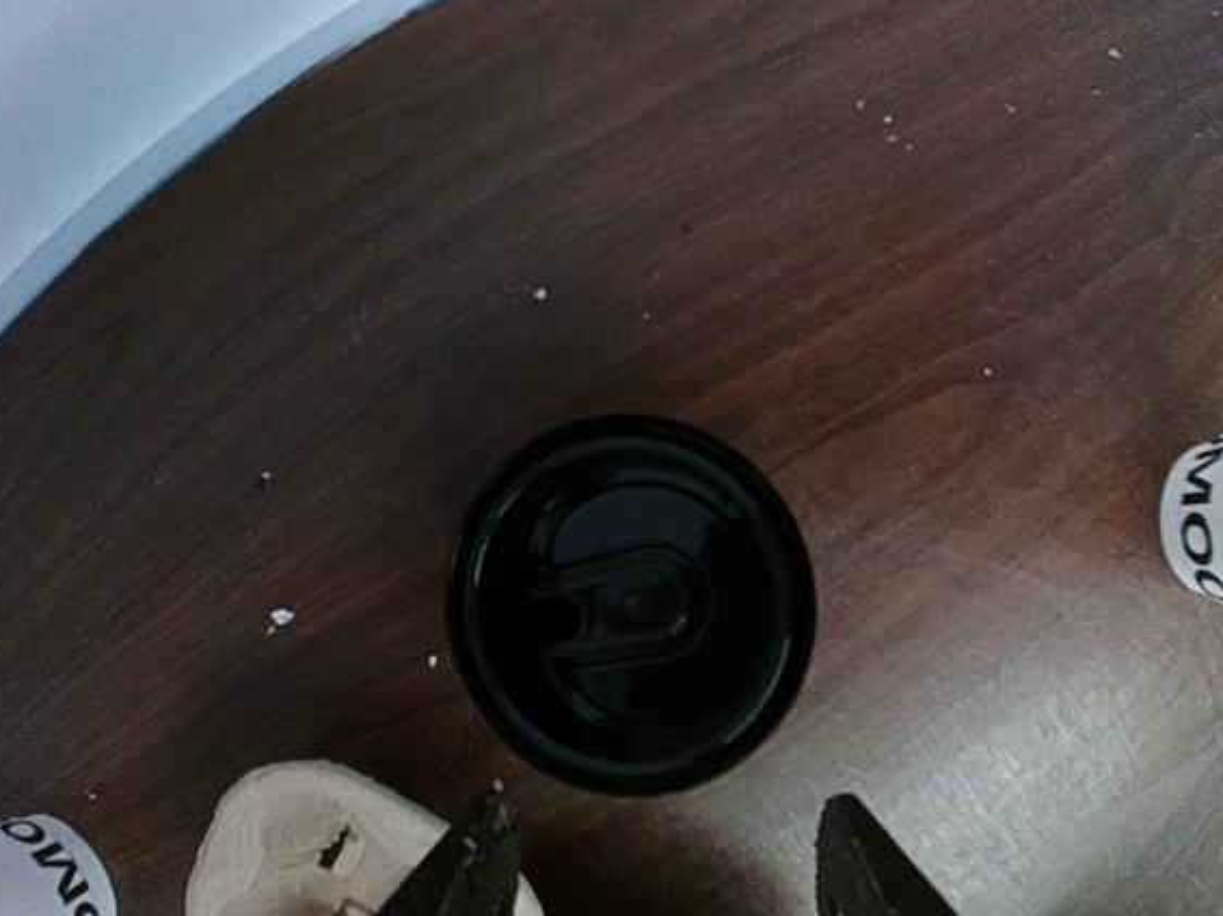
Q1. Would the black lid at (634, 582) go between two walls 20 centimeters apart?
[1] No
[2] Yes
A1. [2] Yes

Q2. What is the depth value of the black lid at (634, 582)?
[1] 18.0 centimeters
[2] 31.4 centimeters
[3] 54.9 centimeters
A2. [1] 18.0 centimeters

